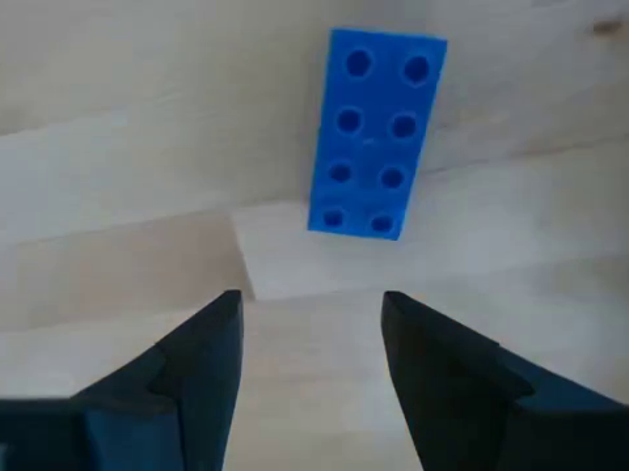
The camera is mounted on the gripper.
To grasp the long blue studded plastic brick, the gripper must open about 0.031 m.
The longest side of the long blue studded plastic brick is approximately 0.062 m.
